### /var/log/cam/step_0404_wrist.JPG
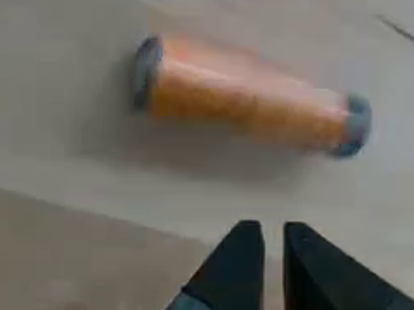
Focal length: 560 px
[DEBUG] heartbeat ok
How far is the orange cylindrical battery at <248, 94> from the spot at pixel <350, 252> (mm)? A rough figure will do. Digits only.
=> 62
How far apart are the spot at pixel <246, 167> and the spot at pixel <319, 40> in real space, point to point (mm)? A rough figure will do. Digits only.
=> 34
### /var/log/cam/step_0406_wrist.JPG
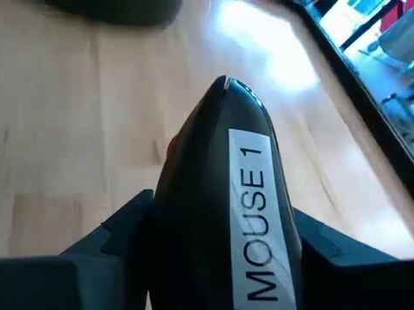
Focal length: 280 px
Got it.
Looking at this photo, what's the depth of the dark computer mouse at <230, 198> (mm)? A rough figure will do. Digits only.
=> 62
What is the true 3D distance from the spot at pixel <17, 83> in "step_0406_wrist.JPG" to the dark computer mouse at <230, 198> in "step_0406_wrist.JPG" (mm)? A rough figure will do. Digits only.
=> 151
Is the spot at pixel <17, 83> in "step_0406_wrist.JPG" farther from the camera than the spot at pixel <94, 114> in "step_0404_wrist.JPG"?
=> Yes
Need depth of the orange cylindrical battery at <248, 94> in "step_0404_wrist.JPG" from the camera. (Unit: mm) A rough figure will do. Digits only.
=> 120
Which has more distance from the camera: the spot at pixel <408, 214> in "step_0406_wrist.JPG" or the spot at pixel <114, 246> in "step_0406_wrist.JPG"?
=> spot at pixel <408, 214> in "step_0406_wrist.JPG"
